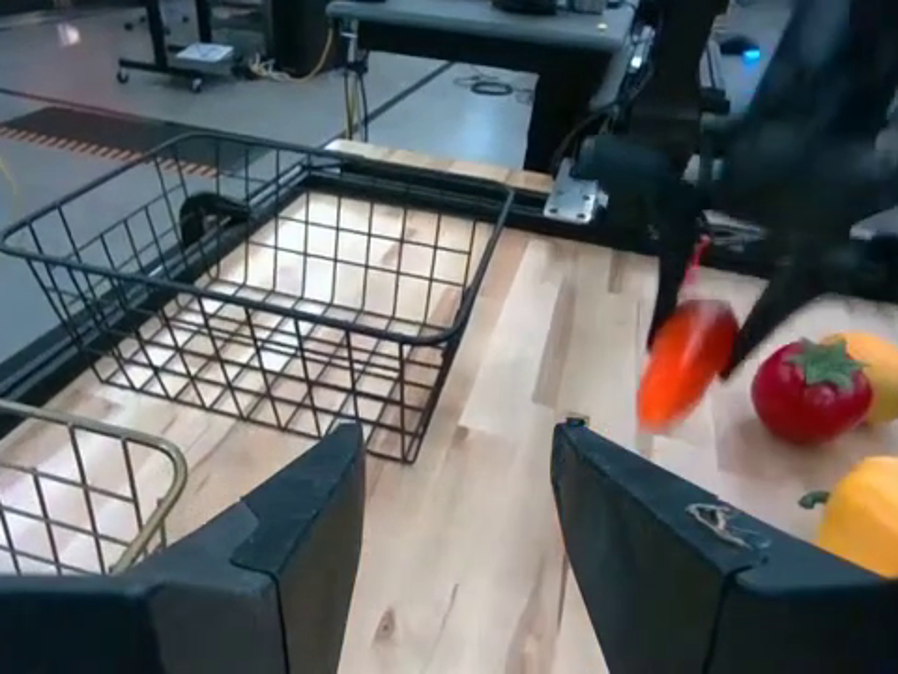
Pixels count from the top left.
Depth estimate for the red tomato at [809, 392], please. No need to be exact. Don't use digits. forty centimetres
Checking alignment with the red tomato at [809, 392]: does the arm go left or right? right
